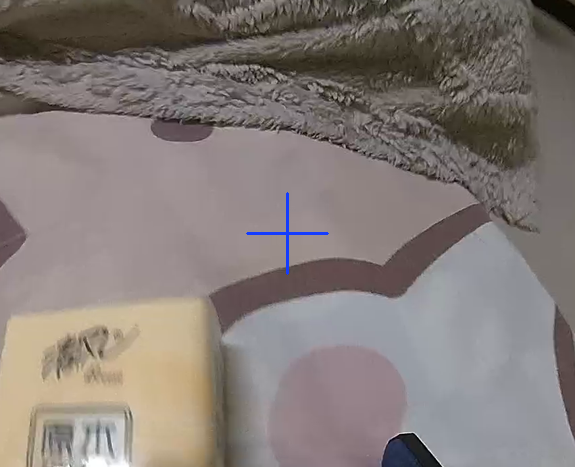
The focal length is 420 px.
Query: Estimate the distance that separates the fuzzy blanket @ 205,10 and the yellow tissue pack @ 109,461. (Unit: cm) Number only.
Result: 16.2
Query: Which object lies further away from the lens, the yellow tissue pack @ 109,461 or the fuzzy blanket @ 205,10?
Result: fuzzy blanket
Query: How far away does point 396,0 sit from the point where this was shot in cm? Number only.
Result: 15.7
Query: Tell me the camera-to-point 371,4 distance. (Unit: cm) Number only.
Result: 15.7
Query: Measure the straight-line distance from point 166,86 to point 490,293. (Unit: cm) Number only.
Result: 16.0
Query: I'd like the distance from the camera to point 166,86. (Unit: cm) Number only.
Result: 16.7
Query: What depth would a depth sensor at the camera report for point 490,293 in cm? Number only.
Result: 16.1
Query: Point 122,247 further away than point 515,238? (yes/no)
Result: no
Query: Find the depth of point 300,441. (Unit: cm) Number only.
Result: 10.4
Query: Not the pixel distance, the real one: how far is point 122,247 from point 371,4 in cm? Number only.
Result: 14.1
